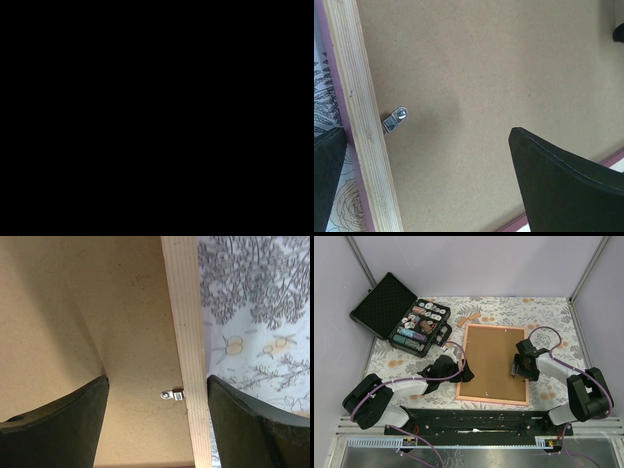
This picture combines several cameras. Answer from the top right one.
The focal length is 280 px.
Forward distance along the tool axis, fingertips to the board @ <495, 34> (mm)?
It's 76 millimeters.
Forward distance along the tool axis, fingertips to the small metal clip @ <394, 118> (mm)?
It's 13 millimeters.
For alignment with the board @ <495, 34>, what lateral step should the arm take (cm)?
It's 4.5 centimeters to the right.
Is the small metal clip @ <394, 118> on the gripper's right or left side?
Left, judging by the image.
